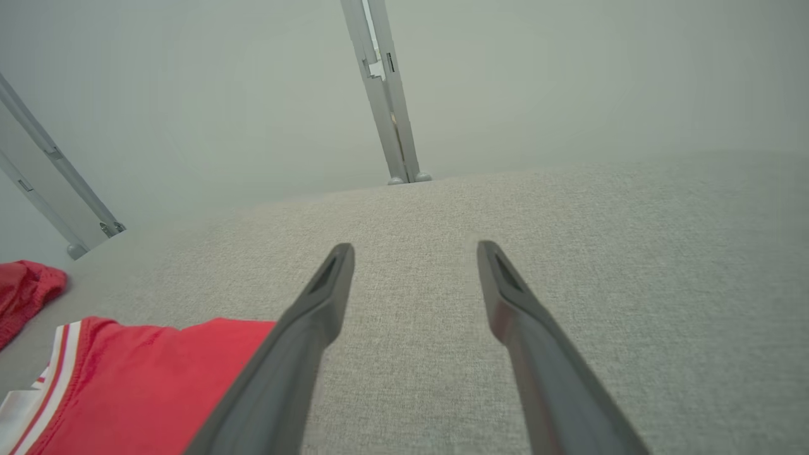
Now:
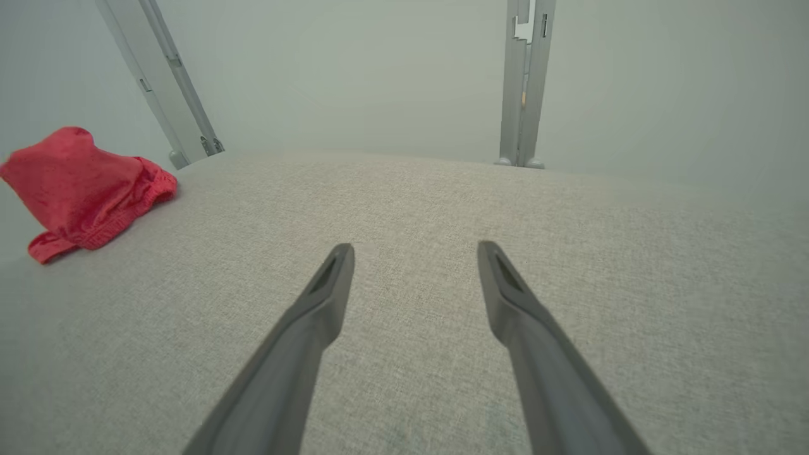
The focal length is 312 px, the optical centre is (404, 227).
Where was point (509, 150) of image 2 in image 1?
[398, 169]
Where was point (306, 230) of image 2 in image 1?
[191, 288]
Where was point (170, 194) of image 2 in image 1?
[60, 289]
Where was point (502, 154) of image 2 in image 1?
[392, 174]
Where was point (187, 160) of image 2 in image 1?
[86, 250]
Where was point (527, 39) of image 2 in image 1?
[381, 75]
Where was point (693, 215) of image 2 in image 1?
[504, 193]
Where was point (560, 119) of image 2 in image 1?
[429, 135]
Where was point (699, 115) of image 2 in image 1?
[530, 108]
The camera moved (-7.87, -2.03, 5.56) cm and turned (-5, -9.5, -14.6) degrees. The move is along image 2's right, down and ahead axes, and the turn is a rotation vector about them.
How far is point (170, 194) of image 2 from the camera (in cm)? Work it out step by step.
Match in image 1: (60, 289)
Lens distortion: too large to triangulate
Depth ≈ 40.5 cm
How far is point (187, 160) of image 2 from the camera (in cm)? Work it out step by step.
Match in image 1: (86, 250)
Lens distortion: too large to triangulate
Depth ≈ 103.9 cm
